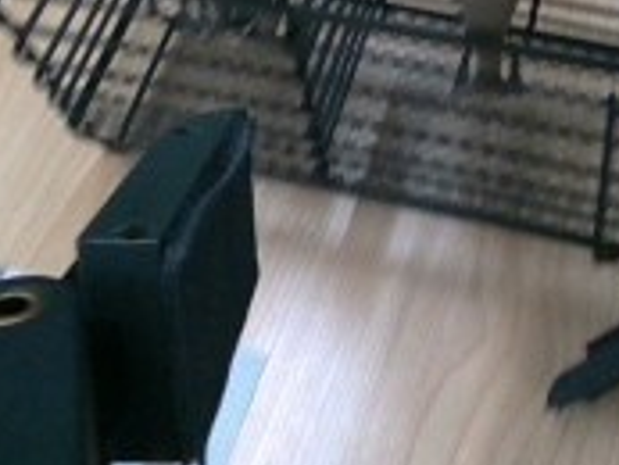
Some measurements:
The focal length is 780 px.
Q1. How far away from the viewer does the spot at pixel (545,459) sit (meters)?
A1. The depth is 0.248 meters.

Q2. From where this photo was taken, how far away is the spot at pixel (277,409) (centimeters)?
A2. Depth: 26.8 centimeters.

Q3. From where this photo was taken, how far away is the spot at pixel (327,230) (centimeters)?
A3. 28.9 centimeters from the camera.

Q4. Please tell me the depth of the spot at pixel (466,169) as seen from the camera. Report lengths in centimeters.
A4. The depth is 28.9 centimeters.

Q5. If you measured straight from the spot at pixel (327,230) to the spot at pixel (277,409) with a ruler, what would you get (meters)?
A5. Somewhere around 0.066 meters.

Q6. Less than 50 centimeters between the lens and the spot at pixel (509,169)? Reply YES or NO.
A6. YES

